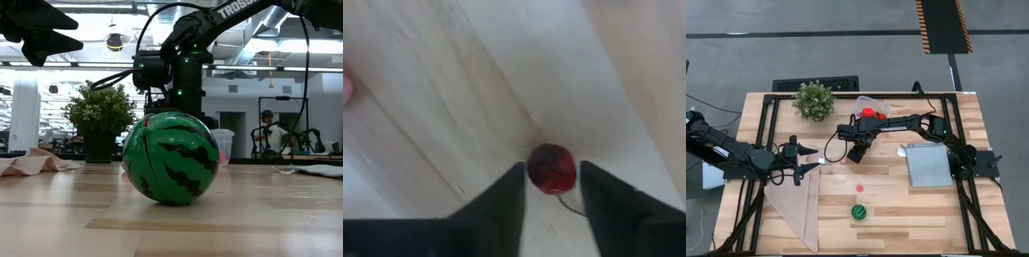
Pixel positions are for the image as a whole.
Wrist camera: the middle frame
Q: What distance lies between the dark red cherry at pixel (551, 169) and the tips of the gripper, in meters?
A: 0.010 m
